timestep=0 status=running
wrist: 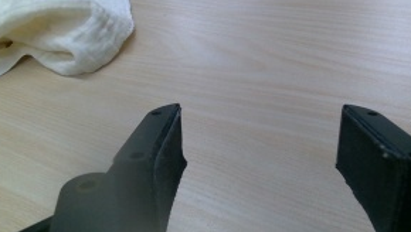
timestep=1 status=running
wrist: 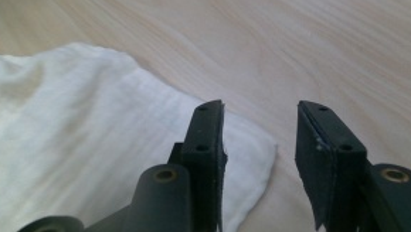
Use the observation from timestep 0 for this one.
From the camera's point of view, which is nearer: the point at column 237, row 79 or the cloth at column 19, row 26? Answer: the point at column 237, row 79
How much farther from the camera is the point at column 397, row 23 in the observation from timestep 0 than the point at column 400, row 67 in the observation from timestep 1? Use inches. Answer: 2.4 inches
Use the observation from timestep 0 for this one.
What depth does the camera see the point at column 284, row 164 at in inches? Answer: 6.1 inches
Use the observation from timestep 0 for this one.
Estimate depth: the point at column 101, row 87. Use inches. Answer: 8.6 inches
